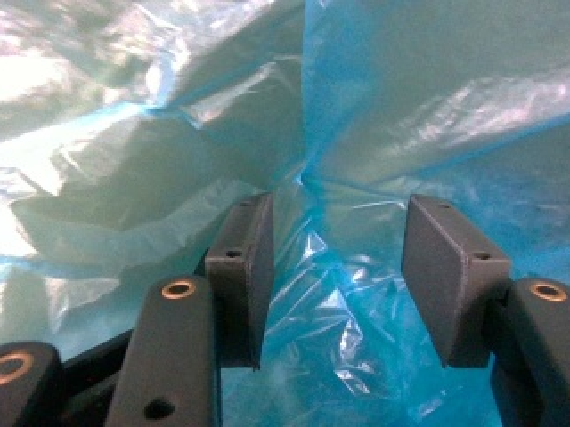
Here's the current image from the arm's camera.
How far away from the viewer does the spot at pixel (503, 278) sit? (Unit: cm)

7

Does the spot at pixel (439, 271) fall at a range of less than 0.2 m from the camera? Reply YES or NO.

YES

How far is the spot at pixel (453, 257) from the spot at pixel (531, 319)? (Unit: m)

0.02

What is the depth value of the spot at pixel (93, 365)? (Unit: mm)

67

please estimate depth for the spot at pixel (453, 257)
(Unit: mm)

78

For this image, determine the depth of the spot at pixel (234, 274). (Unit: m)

0.08

